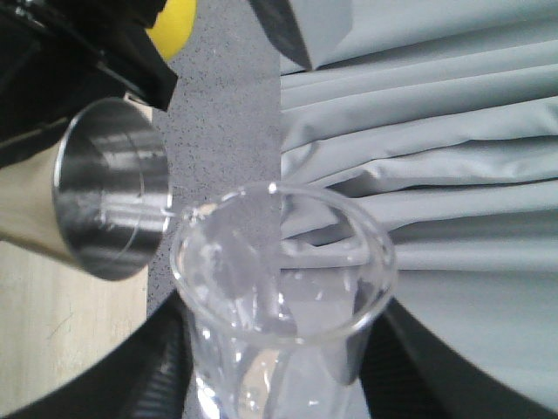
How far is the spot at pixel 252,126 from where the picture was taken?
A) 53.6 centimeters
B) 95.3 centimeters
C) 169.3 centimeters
A
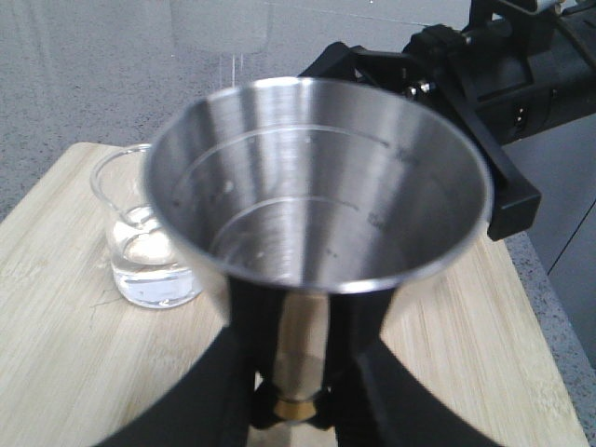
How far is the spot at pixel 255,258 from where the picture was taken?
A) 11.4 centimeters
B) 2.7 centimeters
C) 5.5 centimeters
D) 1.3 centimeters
A
